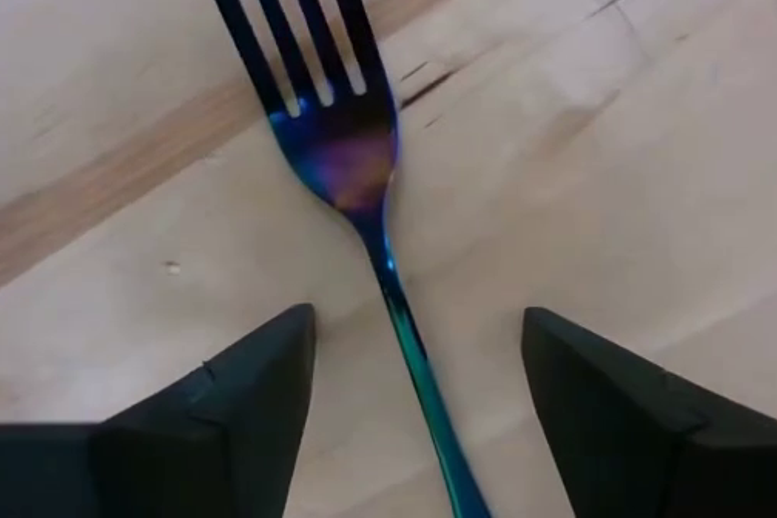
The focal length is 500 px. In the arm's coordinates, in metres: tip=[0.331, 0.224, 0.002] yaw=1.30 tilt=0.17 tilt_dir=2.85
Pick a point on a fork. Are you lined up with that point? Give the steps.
Fork: pixel (338, 139)
Spot straight below the gripper: (426, 328)
Offset right in the image ≈ -0.019 m
Offset up in the image ≈ 0.041 m
Image right, in the arm's axes = (cos(yaw), sin(yaw)) = (cos(1.30), sin(1.30)) = (0.267, 0.964)
Image up, in the arm's axes = (-sin(yaw), cos(yaw)) = (-0.964, 0.267)
Move = offset right × image right + offset up × image up = -0.019 × (0.267, 0.964) + 0.041 × (-0.964, 0.267) = (-0.045, -0.007) m
New position = tip + move = (0.331, 0.224) + (-0.045, -0.007) = (0.286, 0.217) m
Distance to move = √((-0.045)² + (-0.007)²) = 0.046 m
Lined up (within 0.02 m)? 0.046 ≥ 0.02, so no
